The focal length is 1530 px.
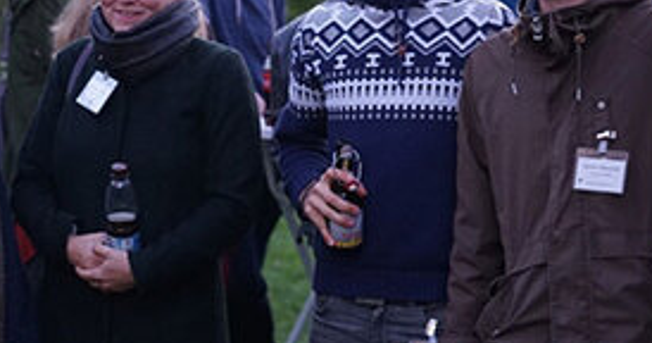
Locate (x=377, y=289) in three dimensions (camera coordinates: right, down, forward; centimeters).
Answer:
(14, 32, 424)

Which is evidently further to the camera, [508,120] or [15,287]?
[15,287]

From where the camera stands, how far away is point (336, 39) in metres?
4.34

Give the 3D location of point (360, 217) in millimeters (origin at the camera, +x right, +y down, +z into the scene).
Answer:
(95, 127, 4204)

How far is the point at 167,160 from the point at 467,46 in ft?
3.20

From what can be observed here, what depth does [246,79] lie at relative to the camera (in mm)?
4679

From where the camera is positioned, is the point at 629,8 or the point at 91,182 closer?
the point at 629,8

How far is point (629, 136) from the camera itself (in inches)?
146

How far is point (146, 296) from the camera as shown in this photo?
4574mm

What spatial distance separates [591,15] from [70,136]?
1701 millimetres

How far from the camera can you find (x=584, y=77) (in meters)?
3.77

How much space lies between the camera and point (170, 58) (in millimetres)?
4595

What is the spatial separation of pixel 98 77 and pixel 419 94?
105cm

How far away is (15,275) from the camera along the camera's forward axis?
15.4 feet

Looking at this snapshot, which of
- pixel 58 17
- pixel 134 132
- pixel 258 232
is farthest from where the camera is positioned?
pixel 258 232

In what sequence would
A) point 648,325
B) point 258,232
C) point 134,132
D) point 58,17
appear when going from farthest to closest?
1. point 258,232
2. point 58,17
3. point 134,132
4. point 648,325

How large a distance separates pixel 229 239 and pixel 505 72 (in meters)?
1.09

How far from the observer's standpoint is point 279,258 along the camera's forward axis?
12.2 meters

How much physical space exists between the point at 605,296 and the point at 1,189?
1996 millimetres

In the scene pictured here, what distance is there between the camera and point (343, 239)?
419cm

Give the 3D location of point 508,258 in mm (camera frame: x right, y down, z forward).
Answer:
(462, 220, 3878)

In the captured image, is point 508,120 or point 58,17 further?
point 58,17

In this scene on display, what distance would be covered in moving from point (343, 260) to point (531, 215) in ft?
2.26
